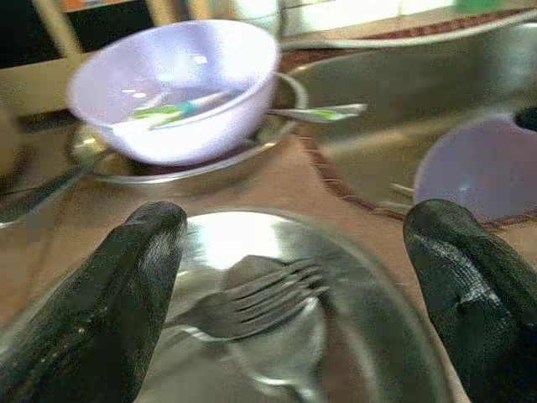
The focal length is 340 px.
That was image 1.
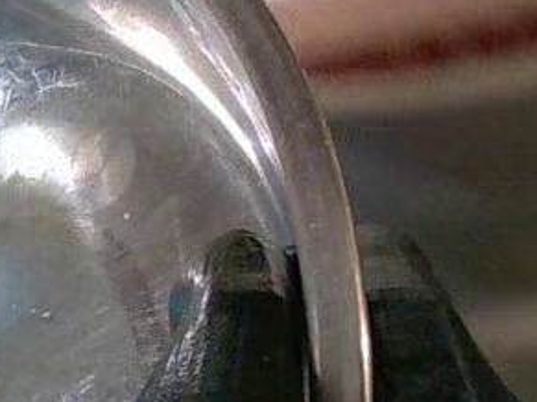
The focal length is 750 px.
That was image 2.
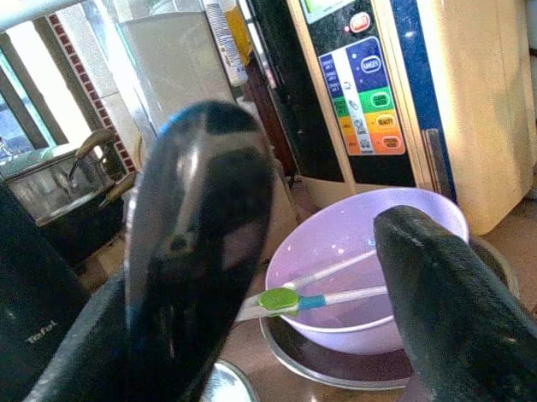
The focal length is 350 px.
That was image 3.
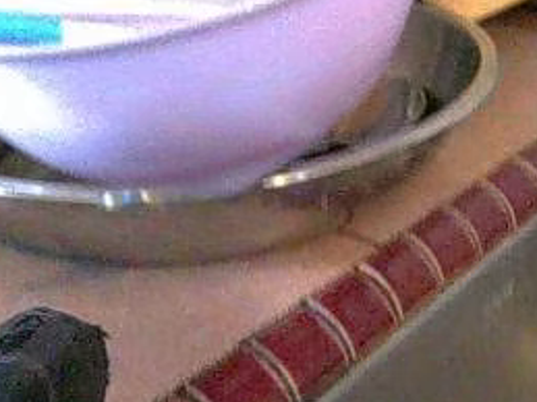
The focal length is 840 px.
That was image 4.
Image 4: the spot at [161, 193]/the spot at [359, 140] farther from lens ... spot at [359, 140]
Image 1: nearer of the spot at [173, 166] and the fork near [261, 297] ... fork near [261, 297]
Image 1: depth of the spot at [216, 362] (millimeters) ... 146
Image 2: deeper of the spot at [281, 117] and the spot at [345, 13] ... spot at [345, 13]
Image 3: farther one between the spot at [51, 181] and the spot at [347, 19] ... spot at [51, 181]
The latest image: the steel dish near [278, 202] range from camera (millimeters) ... 202
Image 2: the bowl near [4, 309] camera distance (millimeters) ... 142
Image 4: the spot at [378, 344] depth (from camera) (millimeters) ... 202
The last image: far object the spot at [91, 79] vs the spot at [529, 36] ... spot at [529, 36]
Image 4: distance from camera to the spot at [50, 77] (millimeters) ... 197
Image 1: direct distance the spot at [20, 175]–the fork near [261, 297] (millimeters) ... 239
